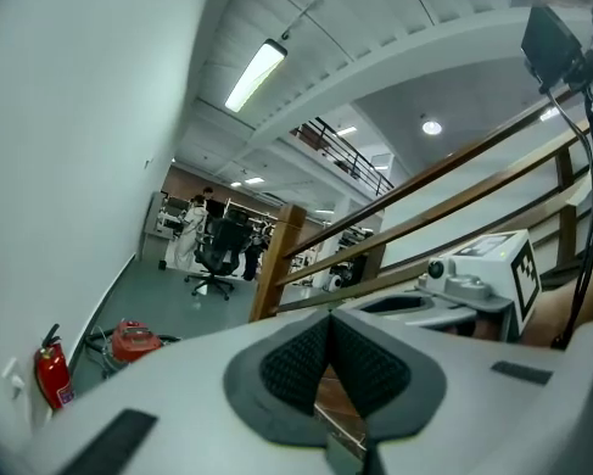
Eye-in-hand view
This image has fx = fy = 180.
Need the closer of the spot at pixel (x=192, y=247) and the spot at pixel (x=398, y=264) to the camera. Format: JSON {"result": "spot at pixel (x=398, y=264)"}
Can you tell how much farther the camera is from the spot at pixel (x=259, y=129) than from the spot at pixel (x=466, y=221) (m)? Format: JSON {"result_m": 1.21}
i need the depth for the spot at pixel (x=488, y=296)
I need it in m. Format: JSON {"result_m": 0.09}
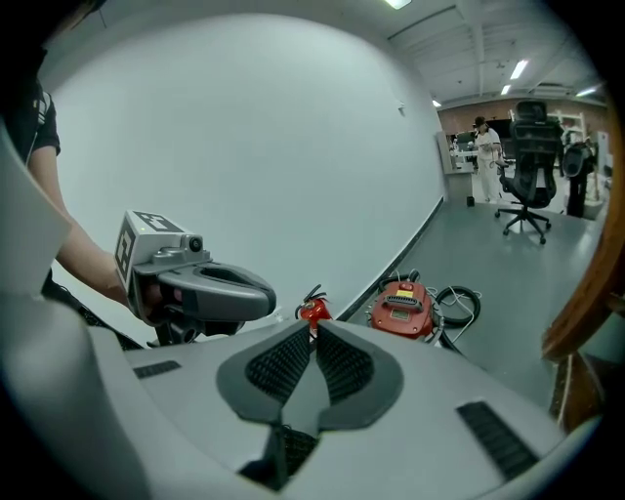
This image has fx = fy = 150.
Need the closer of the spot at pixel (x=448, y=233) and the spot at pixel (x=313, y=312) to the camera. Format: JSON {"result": "spot at pixel (x=313, y=312)"}
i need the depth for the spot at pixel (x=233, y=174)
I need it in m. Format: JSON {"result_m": 0.48}
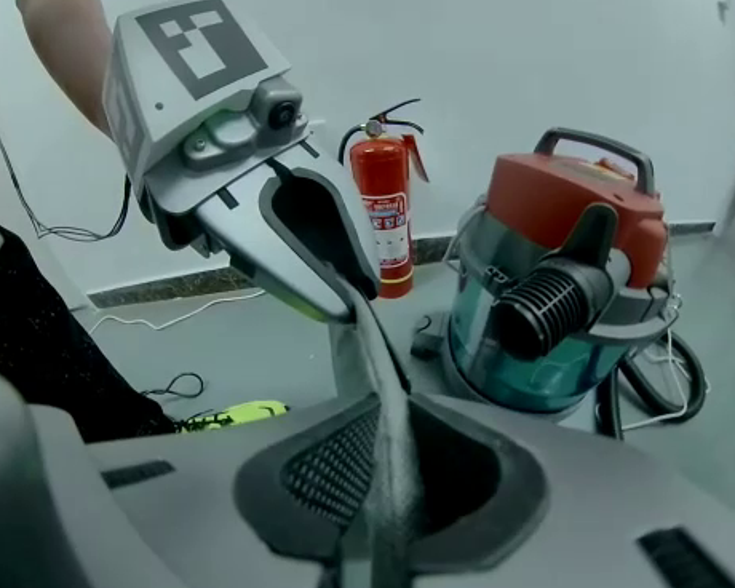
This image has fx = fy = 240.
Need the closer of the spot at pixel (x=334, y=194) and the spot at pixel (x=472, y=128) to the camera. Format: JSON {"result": "spot at pixel (x=334, y=194)"}
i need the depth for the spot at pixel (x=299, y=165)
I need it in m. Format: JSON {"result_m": 0.13}
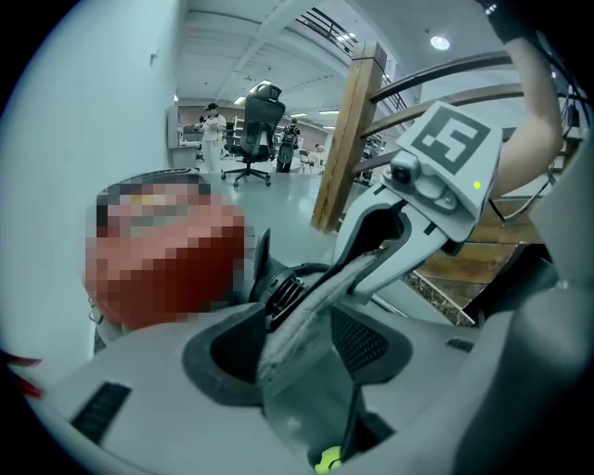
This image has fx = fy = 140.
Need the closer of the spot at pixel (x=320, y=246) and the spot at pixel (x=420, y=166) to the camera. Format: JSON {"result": "spot at pixel (x=420, y=166)"}
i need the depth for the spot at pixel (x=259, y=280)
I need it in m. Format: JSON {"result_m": 0.13}
